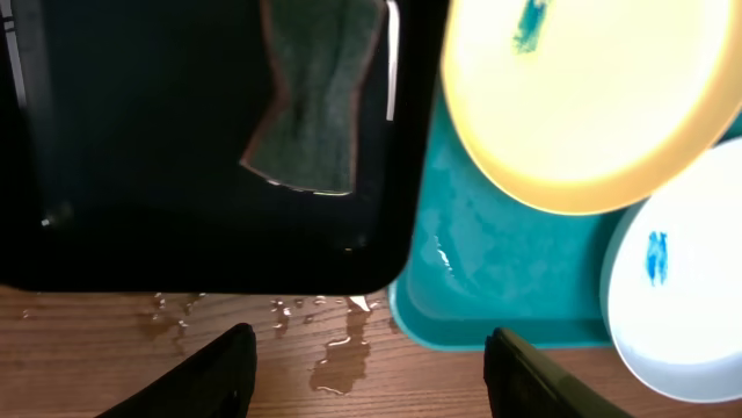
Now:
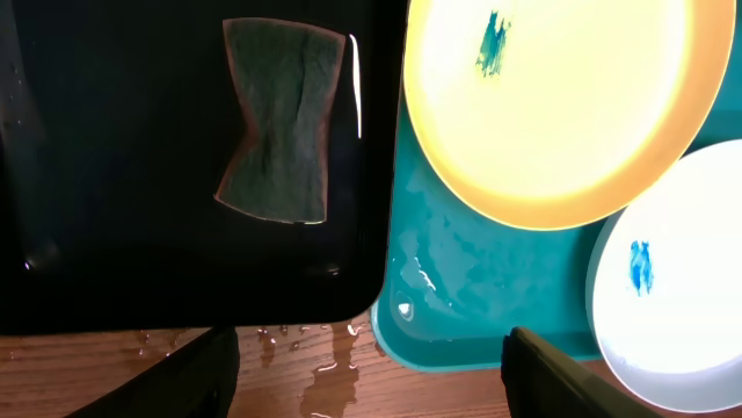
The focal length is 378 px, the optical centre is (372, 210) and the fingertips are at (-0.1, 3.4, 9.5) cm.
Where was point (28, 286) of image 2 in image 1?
[44, 243]
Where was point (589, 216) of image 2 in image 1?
[612, 203]
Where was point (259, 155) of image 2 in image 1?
[290, 120]
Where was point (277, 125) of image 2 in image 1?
[311, 90]
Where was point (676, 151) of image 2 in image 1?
[705, 142]
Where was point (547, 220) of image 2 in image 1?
[570, 204]
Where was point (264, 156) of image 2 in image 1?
[296, 121]
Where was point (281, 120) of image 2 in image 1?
[315, 85]
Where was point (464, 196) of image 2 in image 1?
[491, 175]
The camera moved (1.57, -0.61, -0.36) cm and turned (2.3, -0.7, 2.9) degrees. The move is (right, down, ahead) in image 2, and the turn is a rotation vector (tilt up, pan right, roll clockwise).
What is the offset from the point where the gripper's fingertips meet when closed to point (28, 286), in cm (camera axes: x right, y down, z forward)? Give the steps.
In image 1: (44, 243)
Lens distortion: small
Without the rotation = (44, 243) rotated by (-2.3, 0.7, -2.9) degrees = (53, 274)
Shift in x = 53 - 28 = 25 px
Pixels from centre = 53 - 372 = -319 px
Depth = (focal length * move right - pixels from centre * move ahead) / shift = (378 * 1.57 - (-319) * (-0.36)) / 25 = (593.46 - 114.84) / 25 = 478.62 / 25 = 19.1 cm
Right of the camera ≈ -17.7 cm
Down from the camera ≈ 3.9 cm
Offset = (right, down, depth) - fingertips = (-17.7, 3.9, 19.1) - (-0.1, 3.4, 9.5) = (-17.6, 0.5, 9.6) cm
Between the fingers? no
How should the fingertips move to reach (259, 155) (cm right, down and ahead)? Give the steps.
In image 1: (290, 120)
Lens distortion: small
Without the rotation = (290, 120) rotated by (-2.3, 0.7, -2.9) degrees = (291, 140)
Shift in x = 291 - 259 = 32 px
Pixels from centre = 291 - 372 = -81 px
Depth = (focal length * move right - pixels from centre * move ahead) / shift = (378 * 1.57 - (-81) * (-0.36)) / 32 = (593.46 - 29.16) / 32 = 564.3 / 32 = 17.6 cm
Right of the camera = (x - centre x) * depth / focal length = (259 - 372) * 17.6 / 378 = -5.3 cm
Down from the camera = (y - centre y) * depth / focal length = (155 - 210) * 17.6 / 378 = -2.6 cm
Offset = (right, down, depth) - fingertips = (-5.3, -2.6, 17.6) - (-0.1, 3.4, 9.5) = (-5.2, -6.0, 8.1) cm
Between the fingers? no
